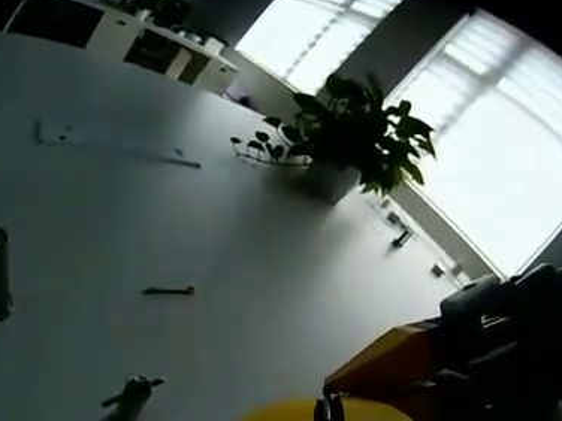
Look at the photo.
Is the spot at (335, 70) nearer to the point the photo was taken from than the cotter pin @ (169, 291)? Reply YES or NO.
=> NO
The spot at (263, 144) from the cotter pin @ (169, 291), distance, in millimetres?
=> A straight line from the spot at (263, 144) to the cotter pin @ (169, 291) would be 508 mm long.
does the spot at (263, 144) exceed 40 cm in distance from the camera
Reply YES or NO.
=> YES
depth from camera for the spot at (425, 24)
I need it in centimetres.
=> From the viewpoint of this photo, the spot at (425, 24) is 234.2 cm away.
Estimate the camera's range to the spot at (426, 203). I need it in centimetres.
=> Along the camera's viewing axis, the spot at (426, 203) is 223.8 cm out.
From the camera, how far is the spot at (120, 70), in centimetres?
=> The z-distance from the camera to the spot at (120, 70) is 73.8 cm.
